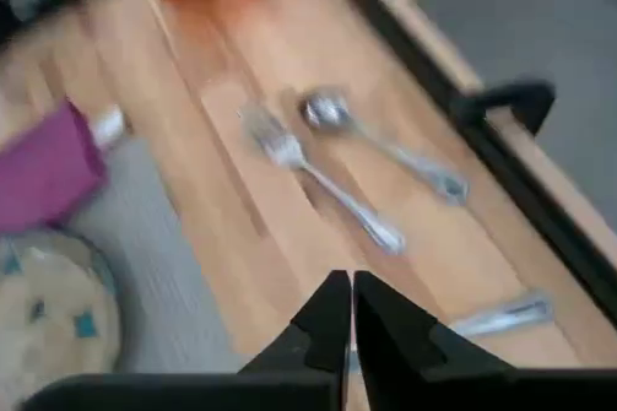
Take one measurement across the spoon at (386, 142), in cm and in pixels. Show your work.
Actual size ≈ 16.9 cm
Edge pixels: (305, 97), (468, 188)
Size in the image = √((468 − 305)² + (188 − 97)²) = 187 px
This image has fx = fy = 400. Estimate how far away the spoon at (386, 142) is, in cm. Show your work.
Distance = focal length × actual size ÷ size in the image = 400 × 16.9 ÷ 187 = 36.1 cm
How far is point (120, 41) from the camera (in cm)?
45.9
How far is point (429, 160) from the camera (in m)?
0.344
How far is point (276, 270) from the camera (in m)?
0.343
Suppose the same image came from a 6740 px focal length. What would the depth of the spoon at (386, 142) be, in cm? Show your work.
Distance = focal length × actual size ÷ size in the image = 6740 × 16.9 ÷ 187 = 609.1 cm
